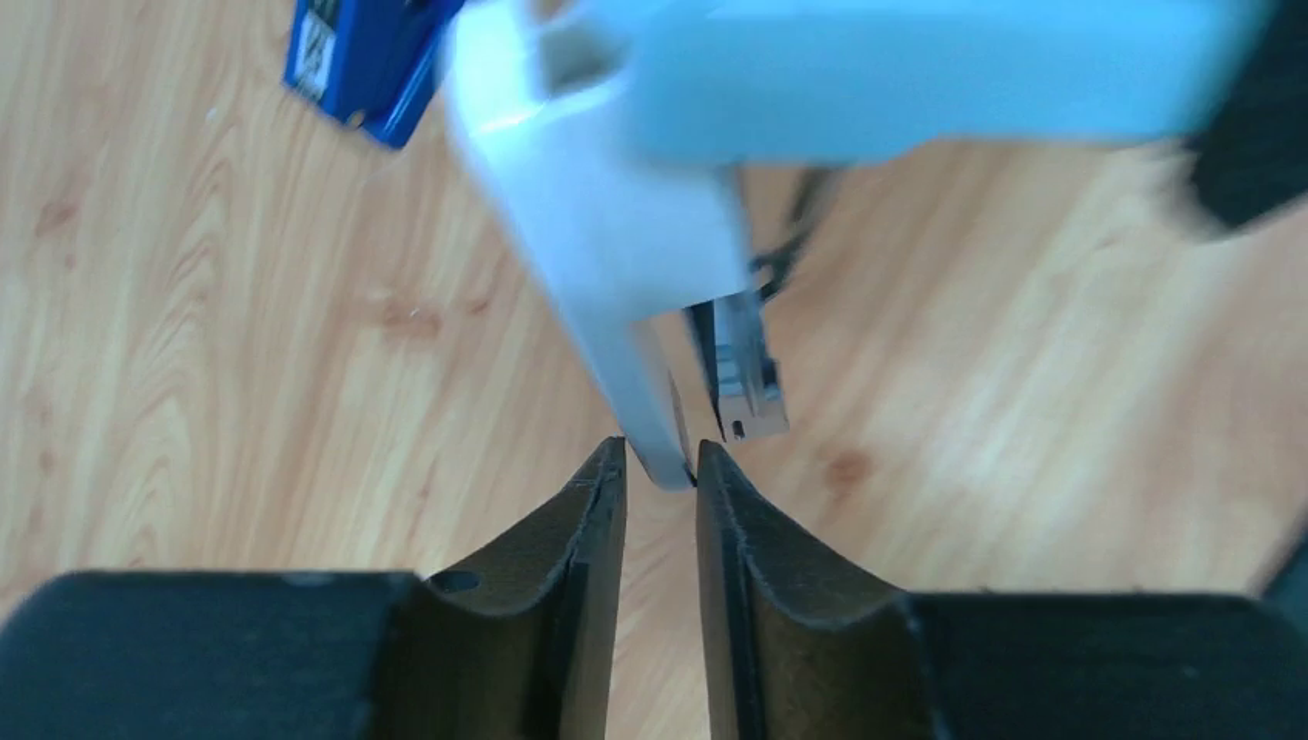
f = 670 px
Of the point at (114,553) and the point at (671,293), the point at (114,553) is lower.
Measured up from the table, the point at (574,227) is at 14.0 cm.
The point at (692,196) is 13.7 cm above the table.
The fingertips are 7.7 cm off the table.
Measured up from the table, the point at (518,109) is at 14.8 cm.
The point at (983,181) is 0.0 cm above the table.
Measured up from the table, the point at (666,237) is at 13.5 cm.
